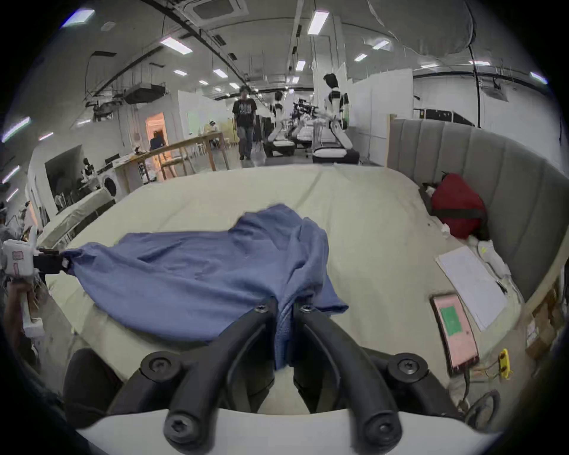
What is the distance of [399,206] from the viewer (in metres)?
0.492

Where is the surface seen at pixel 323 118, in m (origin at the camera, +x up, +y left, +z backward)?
(1.636, -0.580, -2.125)

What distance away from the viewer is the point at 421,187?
1.779 ft

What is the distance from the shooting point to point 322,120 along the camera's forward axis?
319.9 cm

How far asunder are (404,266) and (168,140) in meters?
8.178

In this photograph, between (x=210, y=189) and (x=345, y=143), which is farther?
(x=345, y=143)

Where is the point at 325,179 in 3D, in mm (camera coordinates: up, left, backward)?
(222, -190, -747)

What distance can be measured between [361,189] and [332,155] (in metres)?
1.858

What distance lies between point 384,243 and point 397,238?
0.163 ft

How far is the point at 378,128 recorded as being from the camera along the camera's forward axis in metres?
2.342

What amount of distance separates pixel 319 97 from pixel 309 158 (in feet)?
10.227

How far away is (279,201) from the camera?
0.574 m

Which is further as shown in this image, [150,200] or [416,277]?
[150,200]

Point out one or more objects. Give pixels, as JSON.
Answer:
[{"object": "tablet", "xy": [454, 329]}, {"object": "grey headboard", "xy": [492, 185]}, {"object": "red bag", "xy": [455, 206]}]

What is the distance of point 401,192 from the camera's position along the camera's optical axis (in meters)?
0.588

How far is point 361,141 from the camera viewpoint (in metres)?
2.952

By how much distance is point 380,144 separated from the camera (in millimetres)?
2410

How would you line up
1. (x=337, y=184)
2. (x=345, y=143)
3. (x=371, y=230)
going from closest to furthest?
(x=371, y=230)
(x=337, y=184)
(x=345, y=143)
